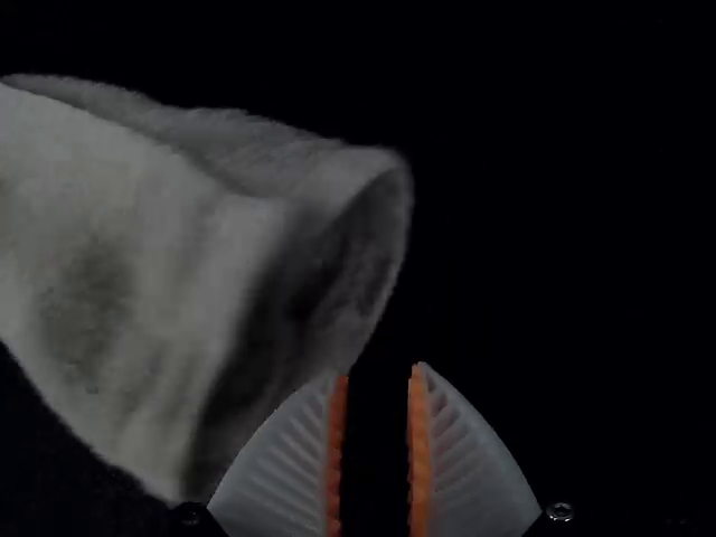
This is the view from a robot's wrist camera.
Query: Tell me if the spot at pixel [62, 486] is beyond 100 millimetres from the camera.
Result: Yes.
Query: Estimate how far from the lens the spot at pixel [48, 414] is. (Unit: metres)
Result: 0.187 metres.
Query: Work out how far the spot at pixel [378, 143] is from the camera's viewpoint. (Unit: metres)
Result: 0.168 metres.
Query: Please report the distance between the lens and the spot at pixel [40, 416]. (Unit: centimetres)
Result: 18.7 centimetres.
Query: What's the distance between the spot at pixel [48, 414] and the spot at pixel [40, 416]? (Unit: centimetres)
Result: 0.4 centimetres.
